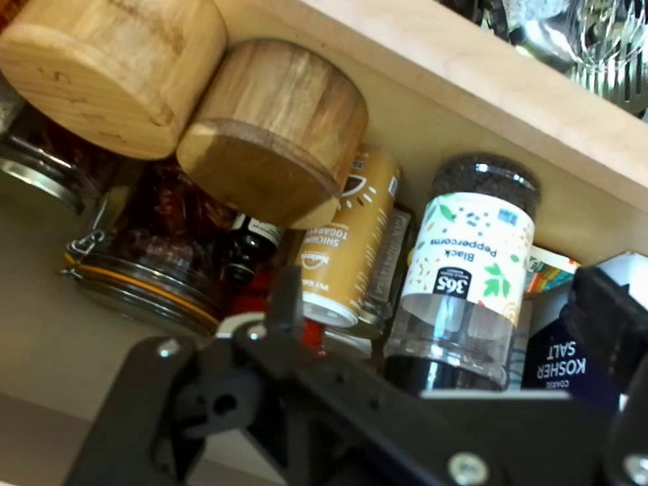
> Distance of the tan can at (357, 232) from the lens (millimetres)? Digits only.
301
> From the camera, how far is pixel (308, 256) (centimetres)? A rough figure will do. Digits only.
30
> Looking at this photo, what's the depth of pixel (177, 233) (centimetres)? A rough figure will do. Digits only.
38
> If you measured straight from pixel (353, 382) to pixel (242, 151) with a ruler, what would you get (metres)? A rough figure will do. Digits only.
0.18
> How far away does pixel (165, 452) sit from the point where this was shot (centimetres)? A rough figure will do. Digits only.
8
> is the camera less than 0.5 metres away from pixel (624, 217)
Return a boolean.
true
